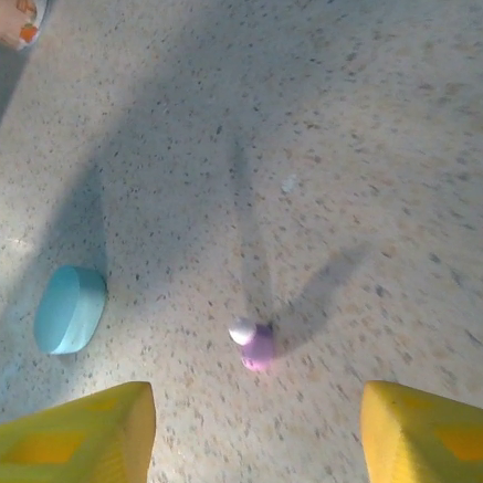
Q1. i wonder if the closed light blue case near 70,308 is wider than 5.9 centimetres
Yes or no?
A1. no

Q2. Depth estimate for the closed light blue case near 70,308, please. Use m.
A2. about 0.271 metres

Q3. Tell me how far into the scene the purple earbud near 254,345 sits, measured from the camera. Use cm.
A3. about 20.2 centimetres

